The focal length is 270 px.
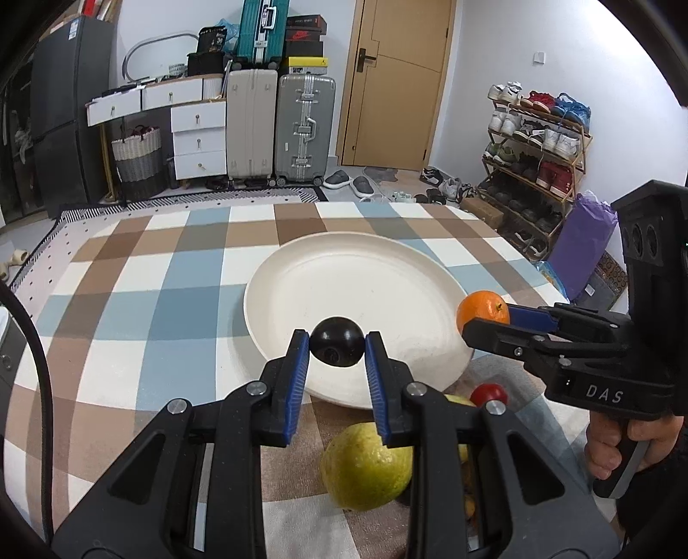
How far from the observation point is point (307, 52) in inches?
48.26

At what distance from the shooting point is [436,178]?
207.0 cm

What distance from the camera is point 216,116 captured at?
1.226m

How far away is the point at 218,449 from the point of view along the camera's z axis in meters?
0.050

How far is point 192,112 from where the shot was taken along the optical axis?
1.156 metres

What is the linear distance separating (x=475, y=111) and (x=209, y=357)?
7.788 ft

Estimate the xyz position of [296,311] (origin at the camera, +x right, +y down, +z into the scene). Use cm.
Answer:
(-3.5, 3.5, 22.3)

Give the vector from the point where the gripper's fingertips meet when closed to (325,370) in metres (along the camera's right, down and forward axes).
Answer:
(-0.008, 0.037, 0.050)

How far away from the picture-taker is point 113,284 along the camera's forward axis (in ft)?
0.697

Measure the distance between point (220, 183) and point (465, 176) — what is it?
190.1cm

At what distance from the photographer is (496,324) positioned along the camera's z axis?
13.0cm

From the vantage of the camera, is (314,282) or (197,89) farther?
(197,89)

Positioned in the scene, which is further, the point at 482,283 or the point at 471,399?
the point at 482,283

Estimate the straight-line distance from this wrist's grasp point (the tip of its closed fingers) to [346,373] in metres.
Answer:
0.064

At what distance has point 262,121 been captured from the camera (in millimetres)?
1338

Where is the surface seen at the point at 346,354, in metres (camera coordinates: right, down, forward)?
(0.005, 0.039, 0.117)

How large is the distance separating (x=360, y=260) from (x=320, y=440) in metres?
0.189

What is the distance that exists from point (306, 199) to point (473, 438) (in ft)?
4.999

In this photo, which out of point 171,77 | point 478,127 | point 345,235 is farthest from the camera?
point 478,127

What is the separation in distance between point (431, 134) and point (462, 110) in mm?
423

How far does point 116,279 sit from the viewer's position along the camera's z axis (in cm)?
21.9

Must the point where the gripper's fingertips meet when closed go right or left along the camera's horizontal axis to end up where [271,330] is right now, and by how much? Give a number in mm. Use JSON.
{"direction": "left", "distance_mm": 51}

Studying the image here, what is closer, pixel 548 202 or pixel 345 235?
pixel 345 235

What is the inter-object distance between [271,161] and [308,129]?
1.005 ft

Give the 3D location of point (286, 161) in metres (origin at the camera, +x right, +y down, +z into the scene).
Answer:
(-0.313, -0.677, 1.526)

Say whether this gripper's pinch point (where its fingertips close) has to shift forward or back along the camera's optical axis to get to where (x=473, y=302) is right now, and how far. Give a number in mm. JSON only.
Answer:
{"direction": "forward", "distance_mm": 21}

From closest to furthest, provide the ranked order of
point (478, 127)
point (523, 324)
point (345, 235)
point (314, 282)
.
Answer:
point (523, 324)
point (314, 282)
point (345, 235)
point (478, 127)
